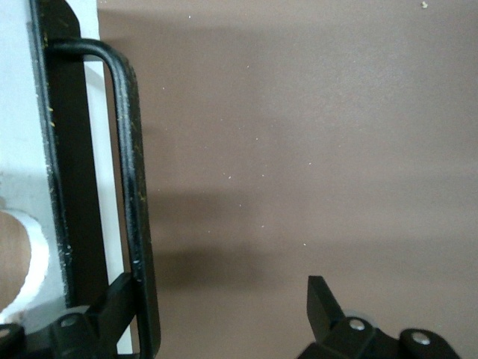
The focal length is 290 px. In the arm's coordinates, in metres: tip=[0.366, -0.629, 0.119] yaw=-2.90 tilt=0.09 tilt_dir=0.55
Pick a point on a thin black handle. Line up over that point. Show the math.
Thin black handle: at (125, 85)
Where the gripper would land: (242, 229)
Offset right in the image ≈ -0.035 m
Offset up in the image ≈ 0.109 m
Image right, in the arm's axes = (cos(yaw), sin(yaw)) = (cos(-2.90), sin(-2.90)) = (-0.971, -0.239)
Image up, in the arm's axes = (-sin(yaw), cos(yaw)) = (0.239, -0.971)
Move = offset right × image right + offset up × image up = -0.035 × (-0.971, -0.239) + 0.109 × (0.239, -0.971) = (0.060, -0.097) m
Goal = tip + move = (0.366, -0.629) + (0.060, -0.097) = (0.426, -0.726) m
Length of the move = √(0.060² + (-0.097)²) = 0.114 m
Lined up to begin with (within 0.02 m)? 0.114 ≥ 0.02, so no
